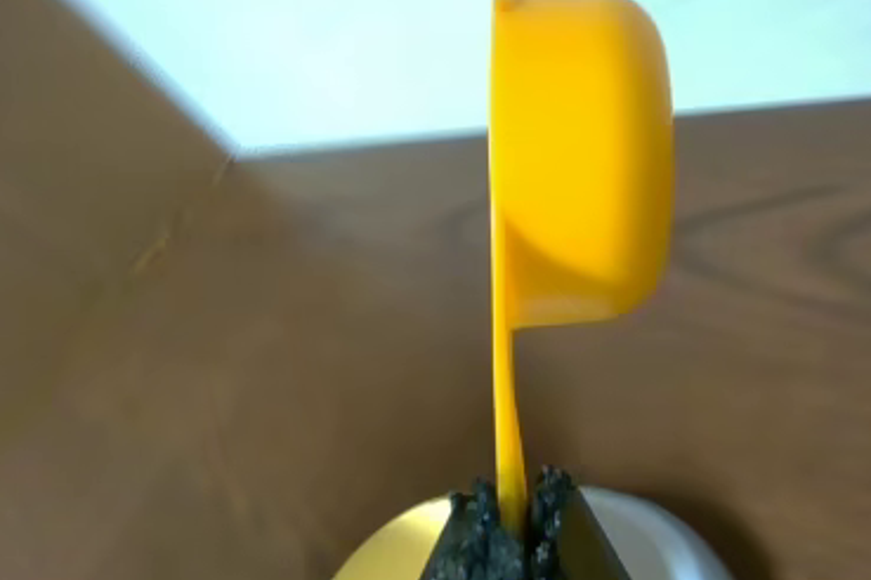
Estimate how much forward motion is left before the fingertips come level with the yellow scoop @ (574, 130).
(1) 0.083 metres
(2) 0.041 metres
(2) 0.041 metres

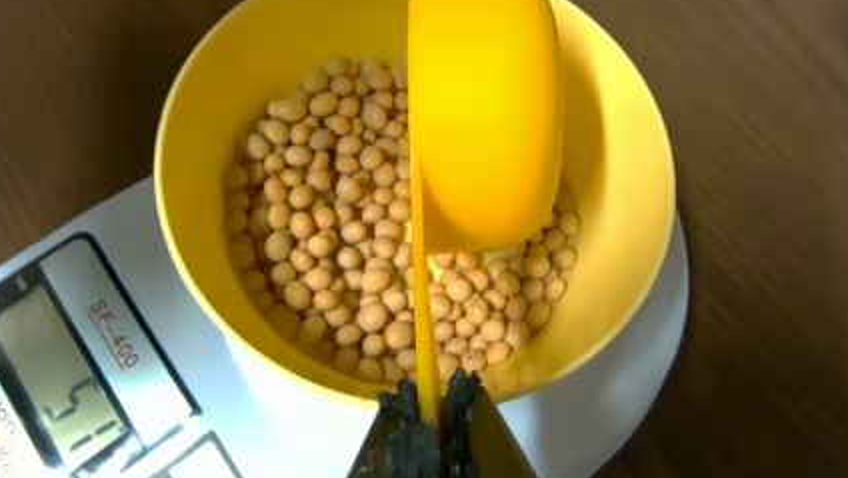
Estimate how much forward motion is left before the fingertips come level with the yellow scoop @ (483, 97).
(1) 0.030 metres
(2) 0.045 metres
(2) 0.045 metres

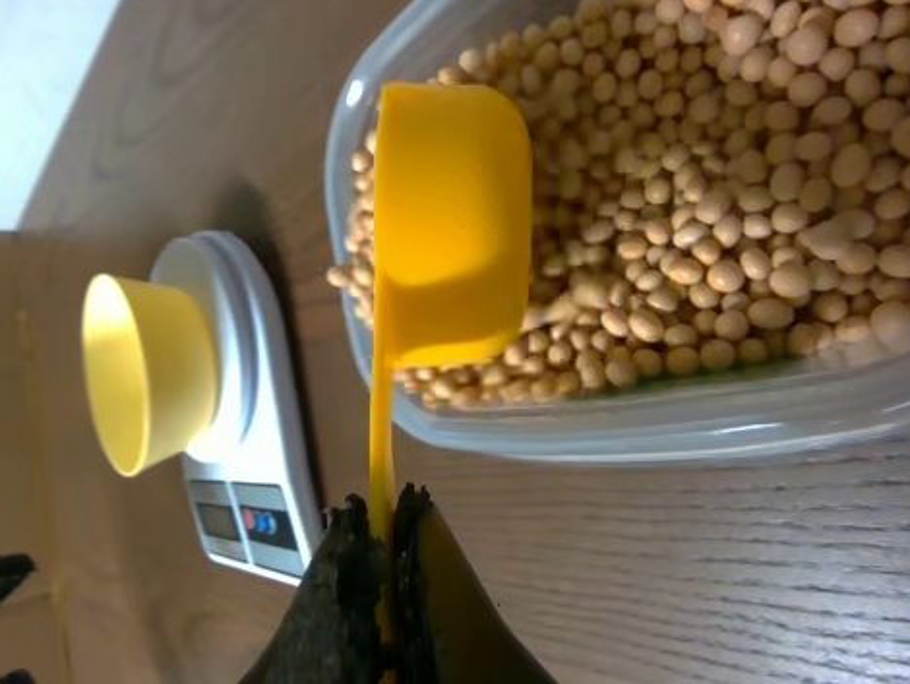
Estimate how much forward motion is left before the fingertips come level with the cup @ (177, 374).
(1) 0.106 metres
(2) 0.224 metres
(2) 0.224 metres

